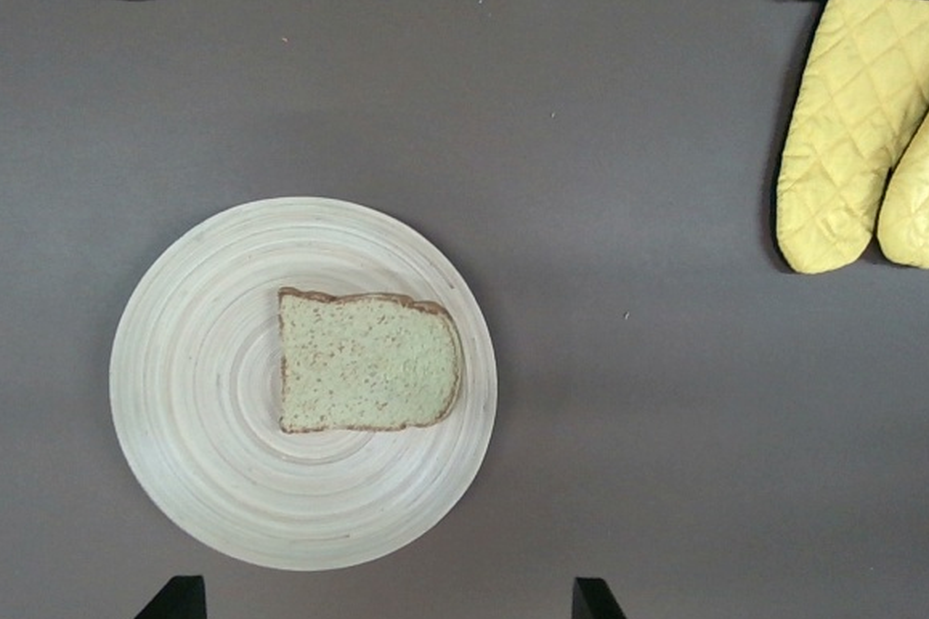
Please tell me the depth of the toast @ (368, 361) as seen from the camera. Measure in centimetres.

From the viewpoint of this photo, the toast @ (368, 361) is 49.4 cm away.

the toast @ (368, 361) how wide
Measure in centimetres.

The width of the toast @ (368, 361) is 14.4 cm.

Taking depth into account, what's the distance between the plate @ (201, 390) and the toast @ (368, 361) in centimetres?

Taking depth into account, the plate @ (201, 390) and the toast @ (368, 361) are 13.8 cm apart.

